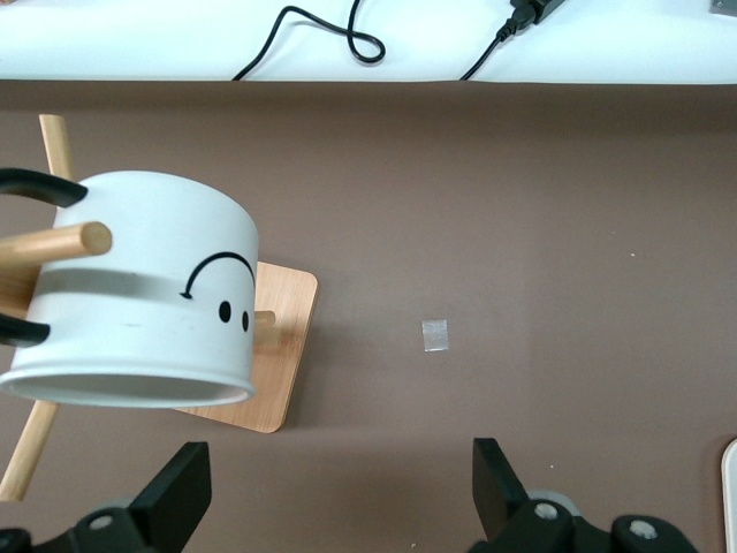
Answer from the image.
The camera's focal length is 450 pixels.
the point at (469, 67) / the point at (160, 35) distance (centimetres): 36.7
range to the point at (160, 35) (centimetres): 52.7
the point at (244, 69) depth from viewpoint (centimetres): 51.1
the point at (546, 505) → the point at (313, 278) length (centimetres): 35.7
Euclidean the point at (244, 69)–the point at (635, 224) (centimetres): 45.9
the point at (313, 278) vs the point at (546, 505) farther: point at (313, 278)
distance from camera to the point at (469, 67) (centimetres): 49.9
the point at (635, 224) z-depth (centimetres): 45.2
